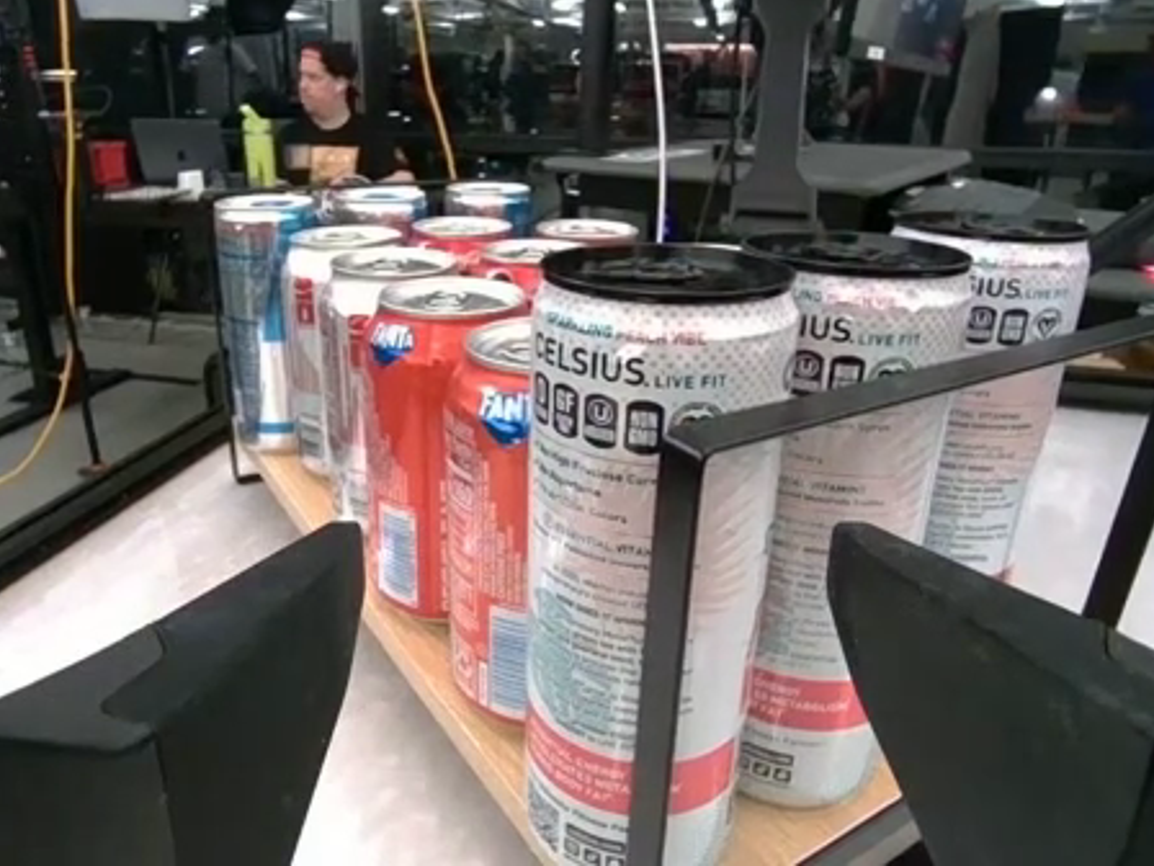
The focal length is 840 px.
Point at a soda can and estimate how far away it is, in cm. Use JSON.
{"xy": [431, 310], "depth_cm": 28.2}
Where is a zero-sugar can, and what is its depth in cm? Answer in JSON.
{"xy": [488, 413], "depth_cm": 22.8}
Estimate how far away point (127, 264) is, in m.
3.366
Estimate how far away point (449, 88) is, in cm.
344.1
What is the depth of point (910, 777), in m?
0.088
